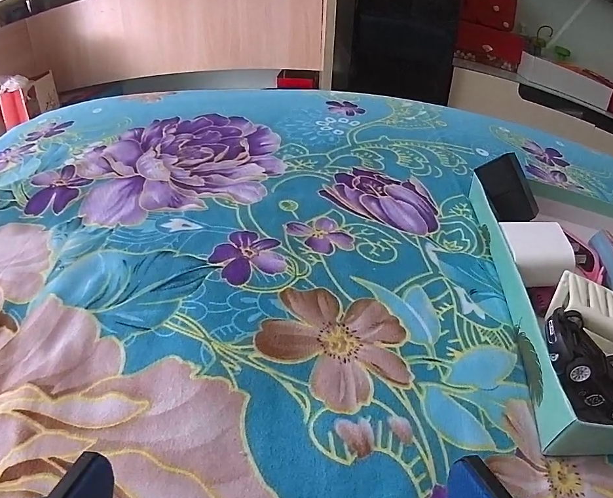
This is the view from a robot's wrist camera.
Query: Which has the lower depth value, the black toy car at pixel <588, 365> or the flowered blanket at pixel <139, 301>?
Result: The black toy car is closer to the camera.
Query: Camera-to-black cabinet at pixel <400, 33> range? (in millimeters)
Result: About 1167 mm.
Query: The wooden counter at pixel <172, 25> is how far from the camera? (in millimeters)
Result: Depth: 1301 mm.
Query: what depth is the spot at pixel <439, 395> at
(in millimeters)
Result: About 170 mm.
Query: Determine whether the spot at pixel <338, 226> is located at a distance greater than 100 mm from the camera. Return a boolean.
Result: true
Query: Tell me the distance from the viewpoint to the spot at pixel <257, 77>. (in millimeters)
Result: Approximately 1595 mm.
